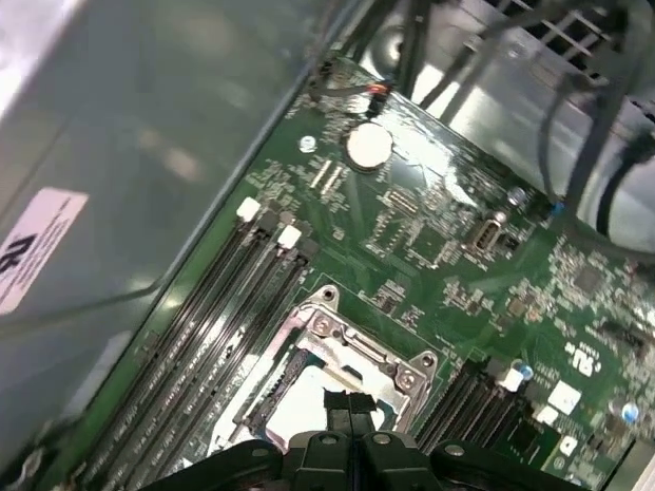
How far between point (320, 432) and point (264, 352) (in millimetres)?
76

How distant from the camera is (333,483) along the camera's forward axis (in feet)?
0.294

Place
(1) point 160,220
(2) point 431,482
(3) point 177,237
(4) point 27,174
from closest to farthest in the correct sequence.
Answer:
(4) point 27,174
(2) point 431,482
(1) point 160,220
(3) point 177,237

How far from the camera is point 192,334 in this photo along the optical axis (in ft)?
0.623

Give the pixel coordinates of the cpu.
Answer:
(293, 404)

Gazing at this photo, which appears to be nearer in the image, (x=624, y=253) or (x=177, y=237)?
(x=177, y=237)

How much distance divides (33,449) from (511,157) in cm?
25.6

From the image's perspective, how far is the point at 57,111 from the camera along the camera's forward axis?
0.066 metres

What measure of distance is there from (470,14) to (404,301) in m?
0.150

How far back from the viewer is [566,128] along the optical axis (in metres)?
0.214

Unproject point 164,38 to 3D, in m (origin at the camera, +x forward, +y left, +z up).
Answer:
(0.080, 0.031, 0.040)

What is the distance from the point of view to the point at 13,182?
6.7 cm

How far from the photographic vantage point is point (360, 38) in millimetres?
210

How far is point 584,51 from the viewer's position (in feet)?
0.638

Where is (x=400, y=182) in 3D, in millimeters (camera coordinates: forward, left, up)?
(196, -34, 30)

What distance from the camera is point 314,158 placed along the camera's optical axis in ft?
0.638

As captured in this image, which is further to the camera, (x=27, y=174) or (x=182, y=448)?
(x=182, y=448)

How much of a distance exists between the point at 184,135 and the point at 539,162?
17.7 centimetres
